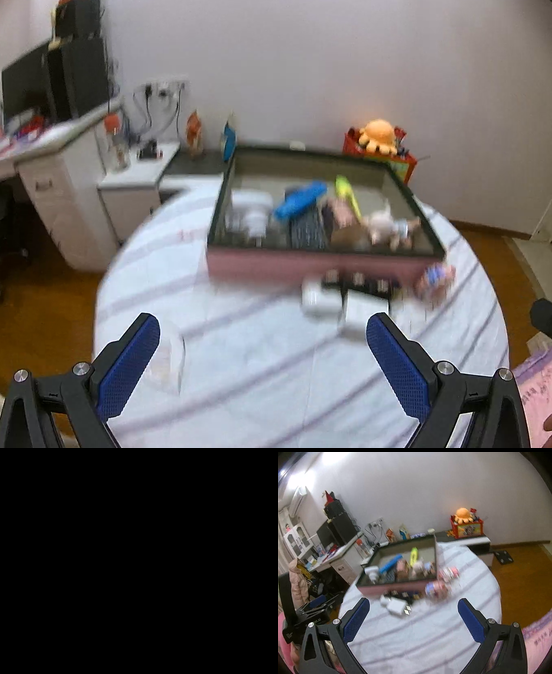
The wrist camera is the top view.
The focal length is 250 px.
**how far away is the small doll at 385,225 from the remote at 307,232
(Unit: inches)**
Approx. 4.1 in

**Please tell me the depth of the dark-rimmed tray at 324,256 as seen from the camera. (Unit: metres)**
Approx. 0.246 m

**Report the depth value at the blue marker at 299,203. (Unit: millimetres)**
Approx. 328 mm

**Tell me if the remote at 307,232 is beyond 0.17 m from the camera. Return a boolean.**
True

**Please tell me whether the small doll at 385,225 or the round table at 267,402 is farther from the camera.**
The small doll

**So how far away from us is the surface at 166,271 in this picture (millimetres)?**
Approx. 264 mm

